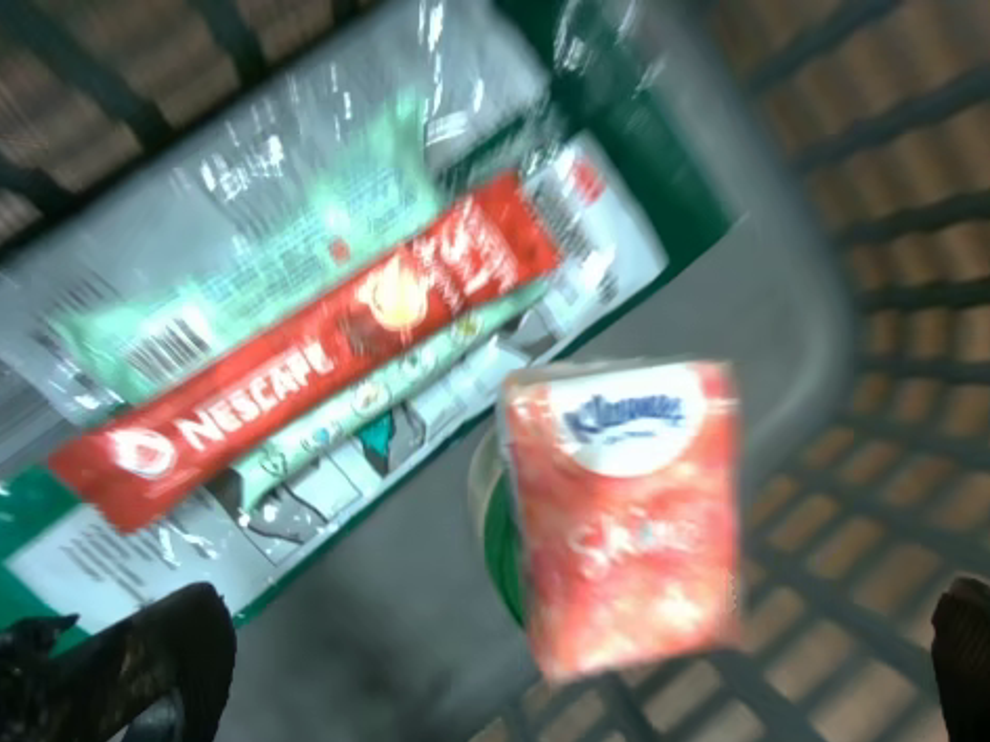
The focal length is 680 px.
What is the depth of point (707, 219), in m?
0.268
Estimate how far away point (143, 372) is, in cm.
19.2
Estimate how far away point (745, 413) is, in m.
0.282
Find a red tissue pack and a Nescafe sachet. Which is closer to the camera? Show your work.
Red tissue pack: pixel (623, 514), depth ≈ 16.0 cm
Nescafe sachet: pixel (313, 378), depth ≈ 19.7 cm
Depths: 16.0 < 19.7
Answer: red tissue pack
